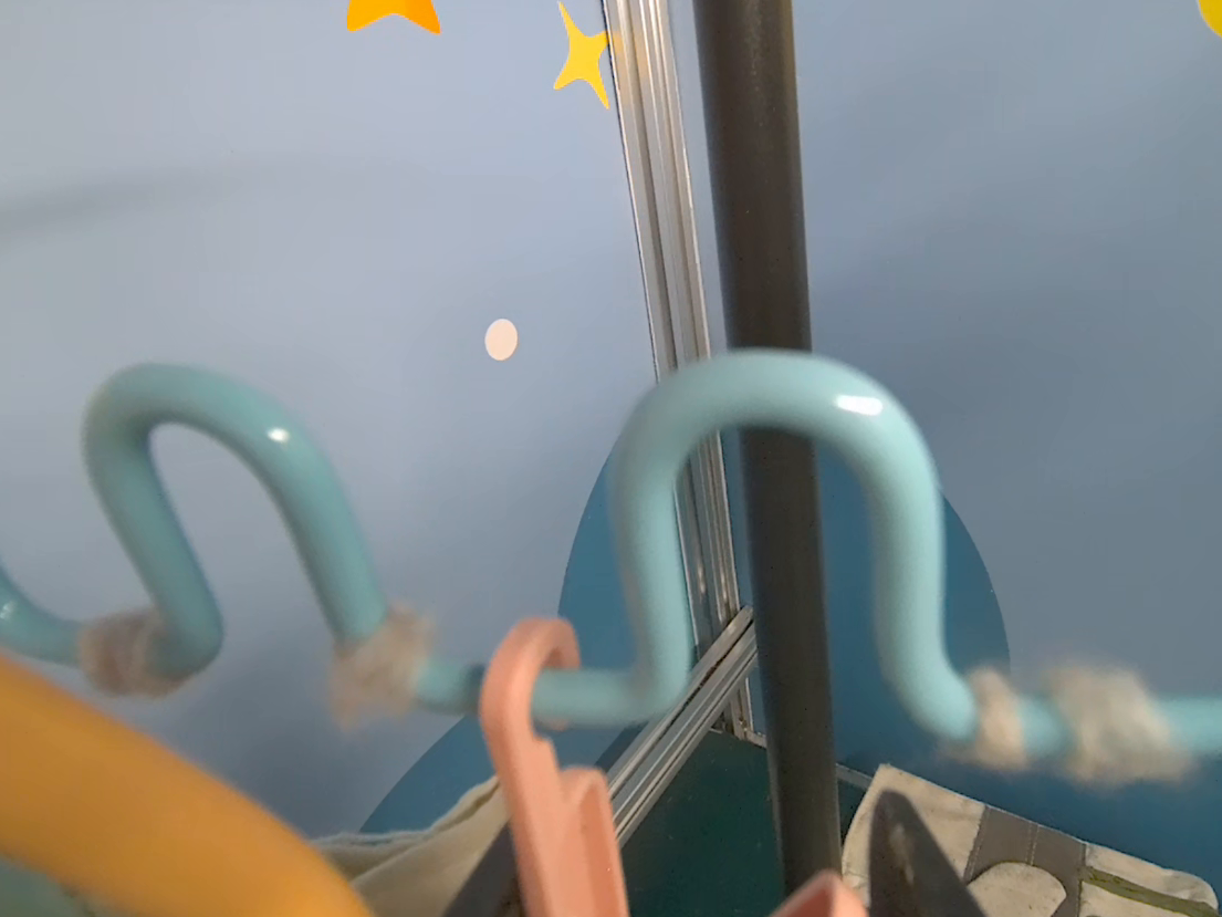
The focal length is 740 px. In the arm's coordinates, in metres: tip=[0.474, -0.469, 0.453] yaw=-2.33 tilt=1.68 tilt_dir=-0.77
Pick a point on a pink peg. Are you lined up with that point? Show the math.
Pink peg: at (566, 829)
Where the gripper would land if lowered vertically: (705, 812)
Gap right in the image ≈ -0.015 m
Gap up in the image ≈ -0.007 m
Image right, in the arm's axes = (cos(yaw), sin(yaw)) = (cos(-2.33), sin(-2.33)) = (-0.688, -0.725)
Image up, in the arm's axes = (-sin(yaw), cos(yaw)) = (0.725, -0.688)
Move = gap right × image right + gap up × image up = -0.015 × (-0.688, -0.725) + (-0.007) × (0.725, -0.688) = (0.005, 0.016) m
Target = tip + move = (0.474, -0.469) + (0.005, 0.016) = (0.479, -0.453) m
Length of the move = √(0.005² + 0.016²) = 0.017 m
Lined up (within 0.02 m)? 0.017 < 0.02, so yes
